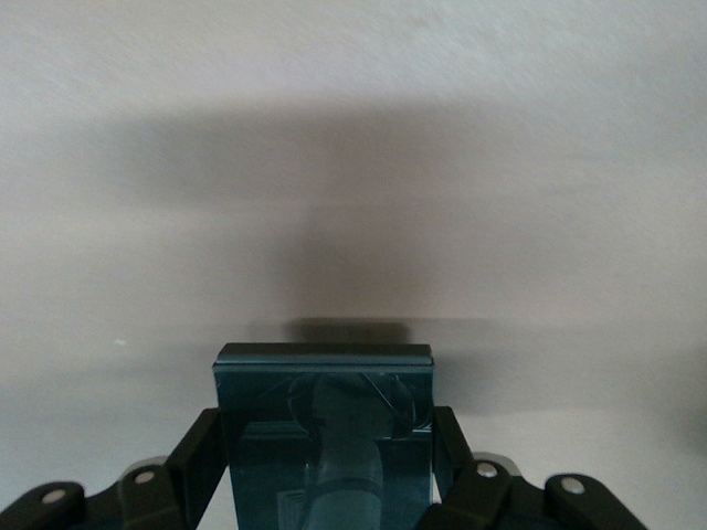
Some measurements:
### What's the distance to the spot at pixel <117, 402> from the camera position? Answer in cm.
18.4 centimeters

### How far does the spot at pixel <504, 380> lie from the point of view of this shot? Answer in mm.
164 millimeters

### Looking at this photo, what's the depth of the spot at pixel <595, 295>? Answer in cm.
14.8 centimeters

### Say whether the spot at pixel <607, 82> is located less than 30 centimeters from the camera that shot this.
Yes

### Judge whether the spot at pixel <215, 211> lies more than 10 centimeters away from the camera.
Yes

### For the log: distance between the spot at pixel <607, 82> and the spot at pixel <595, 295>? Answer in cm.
6.9 centimeters

